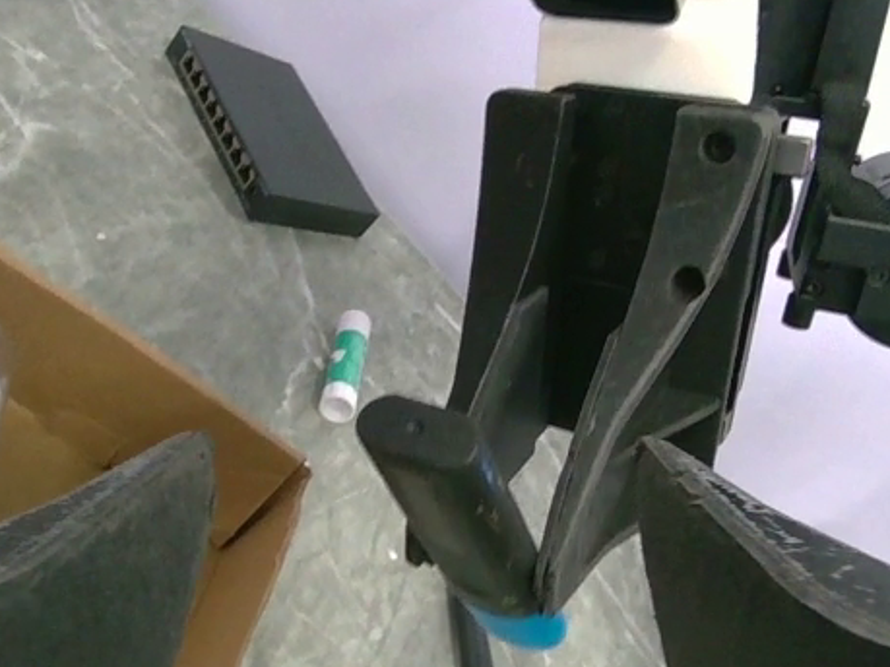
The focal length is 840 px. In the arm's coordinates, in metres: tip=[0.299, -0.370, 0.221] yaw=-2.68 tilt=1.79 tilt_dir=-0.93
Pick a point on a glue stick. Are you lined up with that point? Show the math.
Glue stick: pixel (336, 404)
Spot straight below the gripper: (423, 450)
Gap right in the image ~ 0.070 m (as if seen from straight overhead; perspective puts the point's pixel left of the landing spot)
Gap up in the image ~ 0.243 m
Image right, in the arm's axes = (cos(yaw), sin(yaw)) = (cos(-2.68), sin(-2.68)) = (-0.895, -0.445)
Image up, in the arm's axes = (-sin(yaw), cos(yaw)) = (0.445, -0.895)
Move = gap right * image right + gap up * image up = 0.070 * (-0.895, -0.445) + 0.243 * (0.445, -0.895) = (0.045, -0.249) m
Goal = tip + move = (0.299, -0.370) + (0.045, -0.249) = (0.344, -0.619) m
Distance to move = sqrt(0.045**2 + (-0.249)**2) = 0.253 m
Lined up (within 0.02 m)? 0.253 >= 0.02, so no
